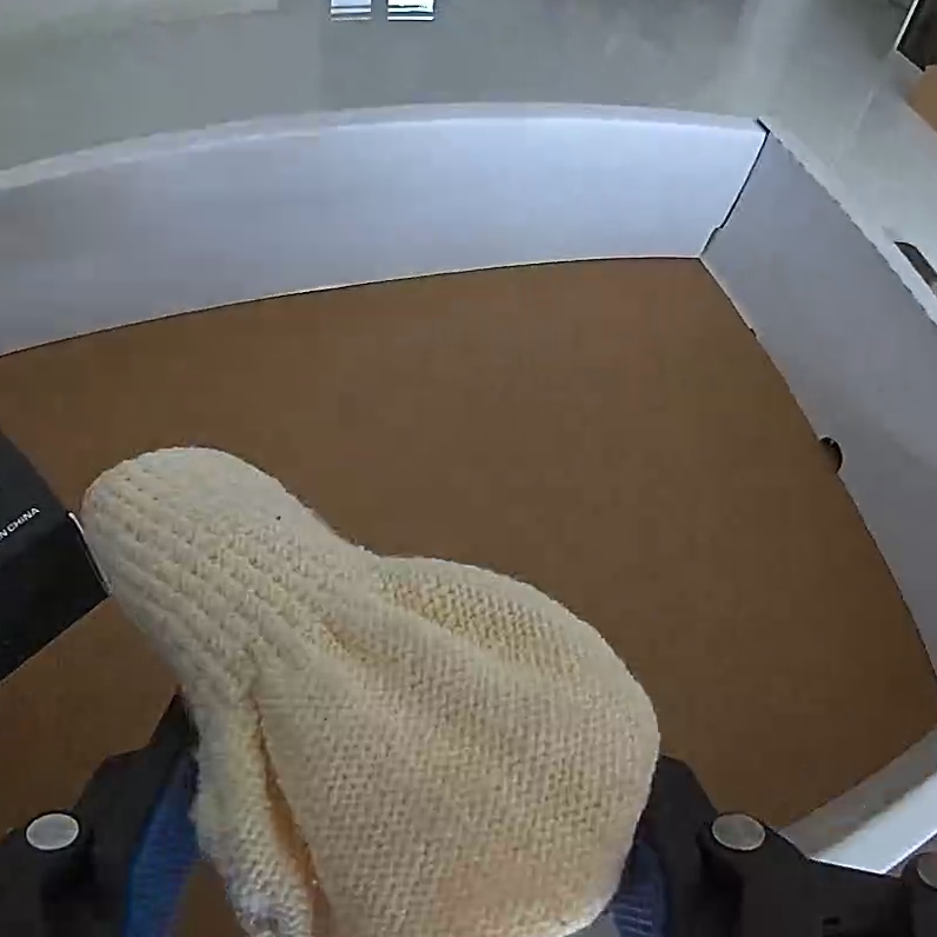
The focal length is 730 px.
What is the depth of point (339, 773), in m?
0.087
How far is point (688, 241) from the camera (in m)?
0.377
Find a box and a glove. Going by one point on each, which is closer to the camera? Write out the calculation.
Box: pixel (259, 227), depth ≈ 31.4 cm
Glove: pixel (400, 698), depth ≈ 9.2 cm
Depths: 9.2 < 31.4
Answer: glove
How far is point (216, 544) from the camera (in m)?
0.109
